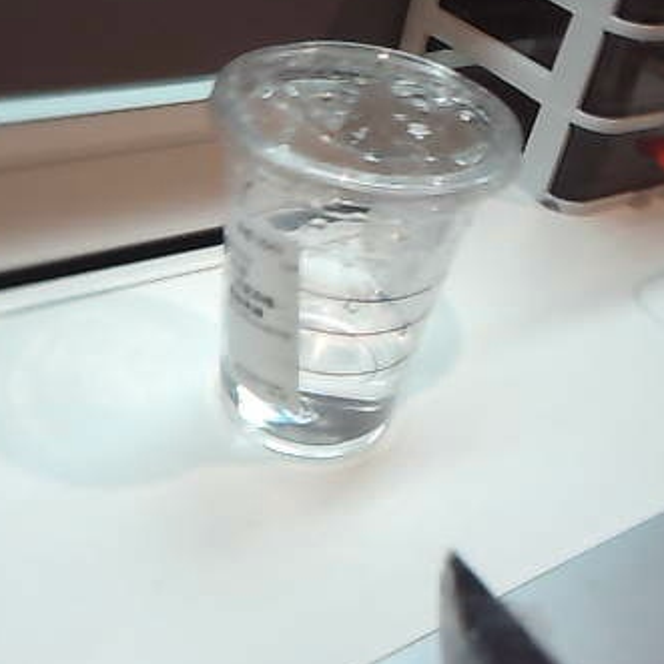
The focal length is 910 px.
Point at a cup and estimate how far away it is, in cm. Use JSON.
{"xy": [366, 151], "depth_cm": 25.2}
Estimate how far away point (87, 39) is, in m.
0.479
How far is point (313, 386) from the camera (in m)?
0.294
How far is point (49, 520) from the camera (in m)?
0.282
